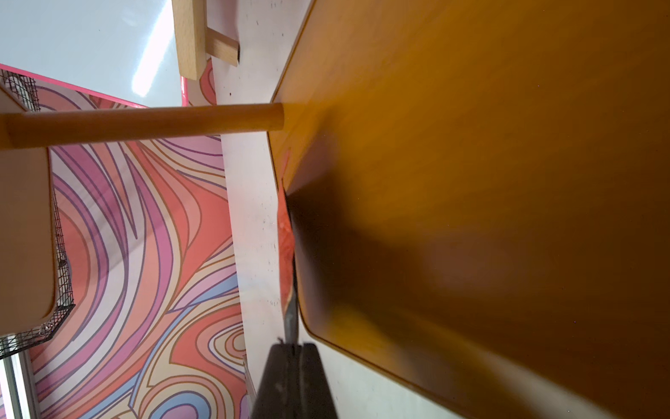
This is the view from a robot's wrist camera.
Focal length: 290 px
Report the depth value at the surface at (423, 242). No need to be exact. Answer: ~8 cm
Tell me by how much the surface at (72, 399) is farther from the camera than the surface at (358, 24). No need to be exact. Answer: ~38 cm
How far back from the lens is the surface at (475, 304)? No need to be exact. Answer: ~7 cm
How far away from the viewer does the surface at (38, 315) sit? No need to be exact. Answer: ~11 cm
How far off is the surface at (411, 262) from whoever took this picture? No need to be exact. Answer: ~9 cm
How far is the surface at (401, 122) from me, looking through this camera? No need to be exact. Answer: ~8 cm
